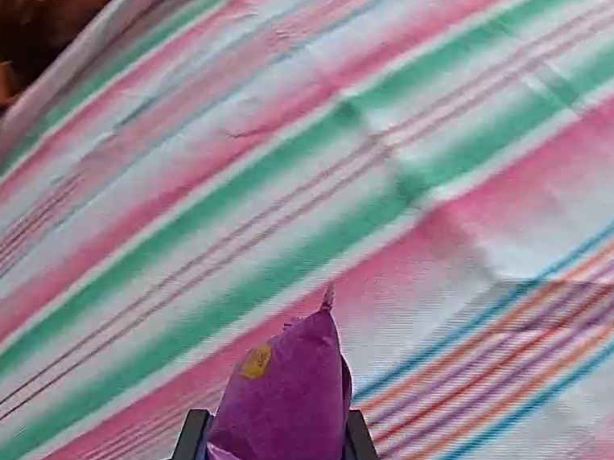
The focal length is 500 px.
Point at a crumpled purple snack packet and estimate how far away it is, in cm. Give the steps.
Pixel: (285, 439)
Edge pixels: (208, 433), (345, 448)
Span in pixels = √((345 - 208)² + (448 - 433)²) = 138 px
Physical span ≈ 2.9 cm
Depth = focal length × physical span / span in pixels = 500 × 2.9 / 138 = 10.5 cm
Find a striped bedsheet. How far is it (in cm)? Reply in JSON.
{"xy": [526, 133], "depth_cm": 14.9}
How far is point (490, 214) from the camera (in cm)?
14.6
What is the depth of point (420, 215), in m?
0.16
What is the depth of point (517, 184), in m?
0.14
